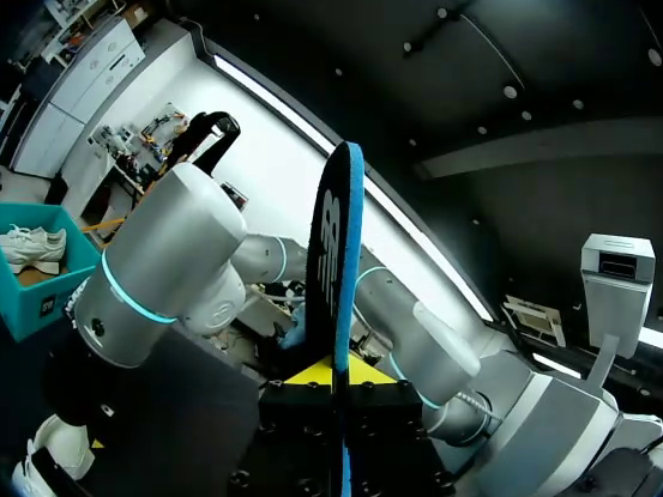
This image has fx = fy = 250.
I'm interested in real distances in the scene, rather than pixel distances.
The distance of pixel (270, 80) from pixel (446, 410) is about 3.30m.
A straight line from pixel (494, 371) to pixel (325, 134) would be 2.88m long.
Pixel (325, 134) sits 2.78m from the camera.
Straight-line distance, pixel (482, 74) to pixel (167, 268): 2.35m.
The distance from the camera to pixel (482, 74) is 1.43m.
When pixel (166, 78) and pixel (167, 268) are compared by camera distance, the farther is pixel (166, 78).
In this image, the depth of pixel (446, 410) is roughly 0.31m.
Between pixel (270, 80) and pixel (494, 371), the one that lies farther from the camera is pixel (270, 80).
